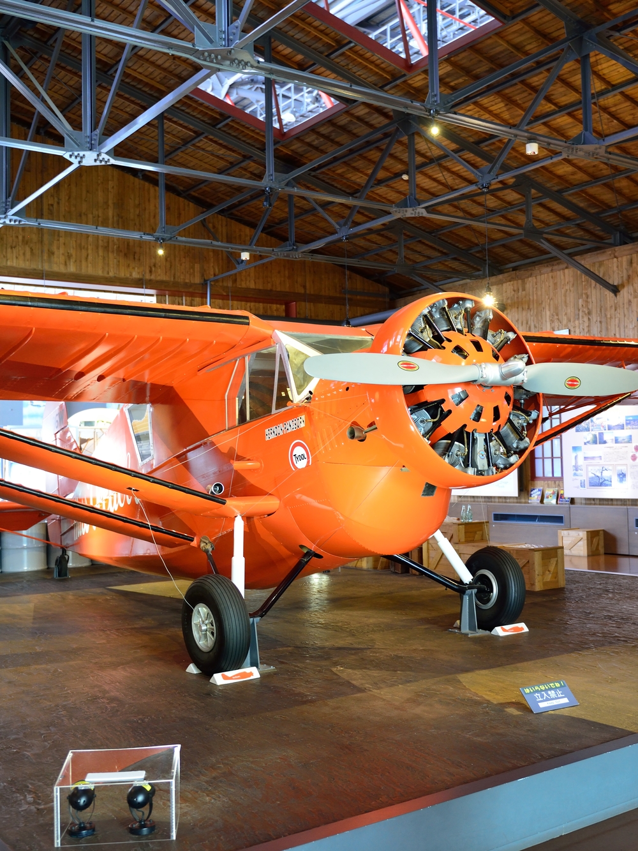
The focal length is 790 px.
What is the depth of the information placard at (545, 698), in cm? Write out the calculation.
Edges: (520, 689), (578, 703)
Physical size ≈ 33.1 cm
Size in pixels = √((578 - 520)² + (703 - 689)²) = 60 px
Depth = focal length × physical size / size in pixels = 790 × 33.1 / 60 = 435.8 cm
